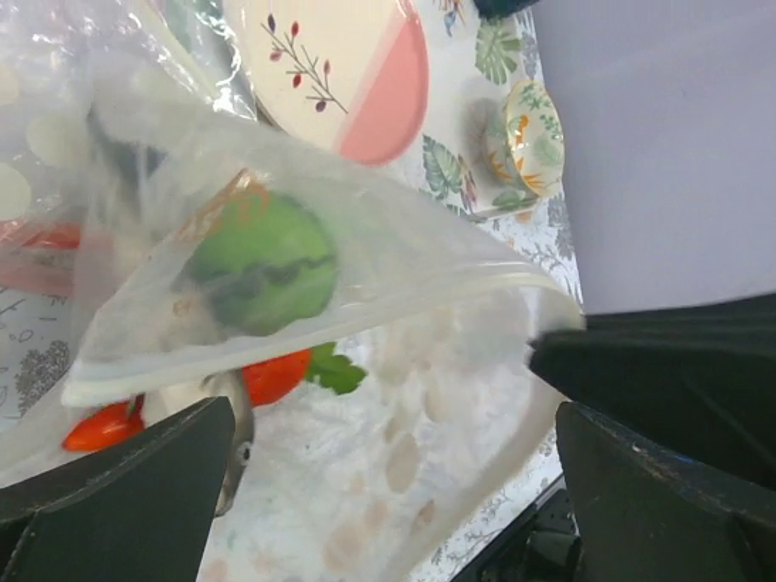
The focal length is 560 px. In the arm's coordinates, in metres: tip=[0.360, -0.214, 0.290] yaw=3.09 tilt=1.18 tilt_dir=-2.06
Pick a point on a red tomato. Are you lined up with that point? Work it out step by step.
Red tomato: pixel (277, 379)
Going straight down, the gripper lands at: (81, 408)
Offset right in the picture ~ 0.052 m
Offset up in the picture ~ 0.015 m
Picture right, in the arm's axes = (cos(yaw), sin(yaw)) = (cos(3.09), sin(3.09)) = (-0.999, 0.052)
Picture up, in the arm's axes = (-sin(yaw), cos(yaw)) = (-0.052, -0.999)
Move = offset right * picture right + offset up * picture up = 0.052 * (-0.999, 0.052) + 0.015 * (-0.052, -0.999) = (-0.053, -0.012) m
New position = tip + move = (0.360, -0.214) + (-0.053, -0.012) = (0.307, -0.226) m
Length of the move = sqrt((-0.053)**2 + (-0.012)**2) = 0.054 m
Lined up (within 0.02 m)? 0.054 >= 0.02, so no
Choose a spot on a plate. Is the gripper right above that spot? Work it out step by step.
Plate: pixel (361, 64)
Going straight down, the gripper lands at: (81, 408)
Offset right in the picture ~ 0.189 m
Offset up in the picture ~ 0.295 m
Picture right, in the arm's axes = (cos(yaw), sin(yaw)) = (cos(3.09), sin(3.09)) = (-0.999, 0.052)
Picture up, in the arm's axes = (-sin(yaw), cos(yaw)) = (-0.052, -0.999)
Move = offset right * picture right + offset up * picture up = 0.189 * (-0.999, 0.052) + 0.295 * (-0.052, -0.999) = (-0.204, -0.285) m
New position = tip + move = (0.360, -0.214) + (-0.204, -0.285) = (0.156, -0.499) m
Length of the move = sqrt((-0.204)**2 + (-0.285)**2) = 0.350 m
Lined up (within 0.02 m)? 0.350 >= 0.02, so no
